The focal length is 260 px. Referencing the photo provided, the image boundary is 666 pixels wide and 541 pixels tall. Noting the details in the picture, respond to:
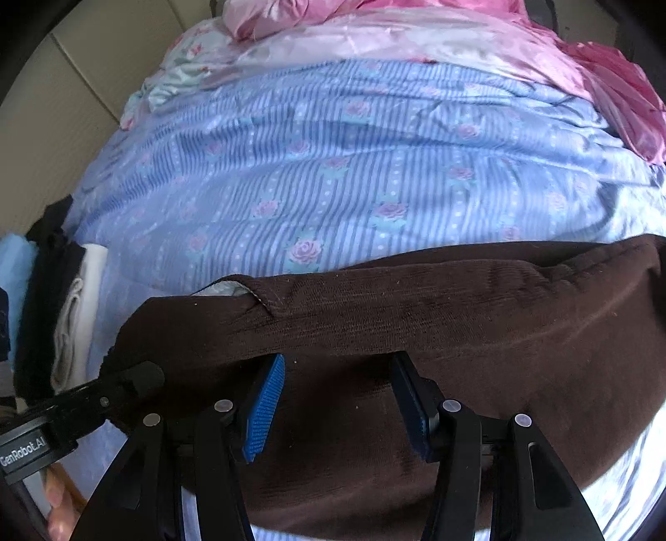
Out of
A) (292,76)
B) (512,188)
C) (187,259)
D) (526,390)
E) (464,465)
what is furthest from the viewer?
(292,76)

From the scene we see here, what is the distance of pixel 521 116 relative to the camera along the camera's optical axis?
167 mm

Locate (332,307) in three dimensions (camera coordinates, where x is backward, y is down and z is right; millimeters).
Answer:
(-120, 10, -2)

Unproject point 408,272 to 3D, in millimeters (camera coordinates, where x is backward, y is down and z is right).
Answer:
(-126, -7, 36)

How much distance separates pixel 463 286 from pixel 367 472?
10.9cm

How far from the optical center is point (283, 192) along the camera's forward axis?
20.6cm

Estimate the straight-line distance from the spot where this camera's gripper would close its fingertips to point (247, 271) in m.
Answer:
0.103

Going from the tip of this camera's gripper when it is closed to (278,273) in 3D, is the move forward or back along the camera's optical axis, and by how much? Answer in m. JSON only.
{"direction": "forward", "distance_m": 0.054}

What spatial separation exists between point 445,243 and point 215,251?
0.184 meters

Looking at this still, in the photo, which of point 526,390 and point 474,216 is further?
point 474,216

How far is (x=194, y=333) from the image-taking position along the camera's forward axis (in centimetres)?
11.1

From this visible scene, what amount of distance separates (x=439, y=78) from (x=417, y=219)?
21.8 centimetres

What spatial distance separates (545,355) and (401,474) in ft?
0.367

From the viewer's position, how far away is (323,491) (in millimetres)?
101

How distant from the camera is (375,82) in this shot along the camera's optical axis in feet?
0.704

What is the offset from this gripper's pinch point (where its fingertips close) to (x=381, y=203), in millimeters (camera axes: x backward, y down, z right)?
(-55, -98, 32)

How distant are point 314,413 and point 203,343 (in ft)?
0.209

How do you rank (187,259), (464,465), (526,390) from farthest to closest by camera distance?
(187,259) > (526,390) > (464,465)

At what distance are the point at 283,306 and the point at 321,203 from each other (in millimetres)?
107

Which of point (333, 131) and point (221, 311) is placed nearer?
point (221, 311)

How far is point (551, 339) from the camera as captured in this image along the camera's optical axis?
117 mm

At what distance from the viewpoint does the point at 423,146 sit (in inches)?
7.82

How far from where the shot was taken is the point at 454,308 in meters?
0.119

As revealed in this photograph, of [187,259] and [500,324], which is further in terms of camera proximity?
[187,259]

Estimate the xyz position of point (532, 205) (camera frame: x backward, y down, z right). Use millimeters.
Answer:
(-165, -69, 168)

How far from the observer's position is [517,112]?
0.169 metres

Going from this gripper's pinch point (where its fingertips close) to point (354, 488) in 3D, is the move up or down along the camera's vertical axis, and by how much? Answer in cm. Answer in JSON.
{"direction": "down", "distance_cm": 7.0}
